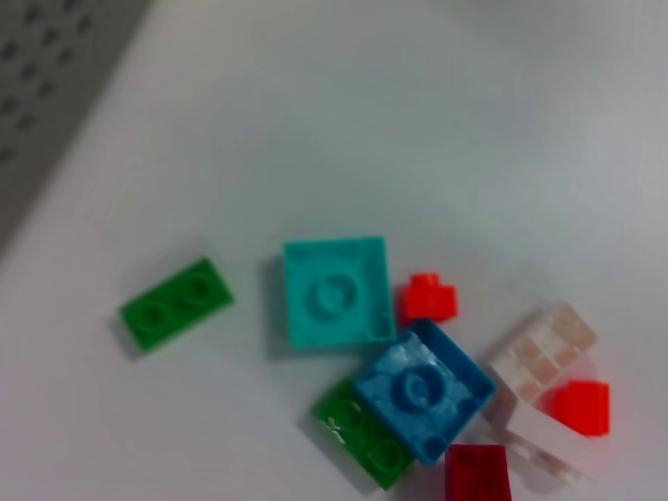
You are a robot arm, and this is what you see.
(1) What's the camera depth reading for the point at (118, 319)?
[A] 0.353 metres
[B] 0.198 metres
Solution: B
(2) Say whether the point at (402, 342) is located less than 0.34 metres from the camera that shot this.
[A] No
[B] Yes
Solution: B
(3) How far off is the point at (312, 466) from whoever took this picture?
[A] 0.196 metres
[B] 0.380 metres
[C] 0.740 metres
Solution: A
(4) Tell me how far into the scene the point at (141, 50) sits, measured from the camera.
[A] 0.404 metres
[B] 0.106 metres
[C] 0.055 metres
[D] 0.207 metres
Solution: D
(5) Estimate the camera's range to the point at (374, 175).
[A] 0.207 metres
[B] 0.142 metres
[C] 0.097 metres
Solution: A
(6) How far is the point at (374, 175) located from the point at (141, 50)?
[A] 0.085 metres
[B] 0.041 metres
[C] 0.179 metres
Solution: A
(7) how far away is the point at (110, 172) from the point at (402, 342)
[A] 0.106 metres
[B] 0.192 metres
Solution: A
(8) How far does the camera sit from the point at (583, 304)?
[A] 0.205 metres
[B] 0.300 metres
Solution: A
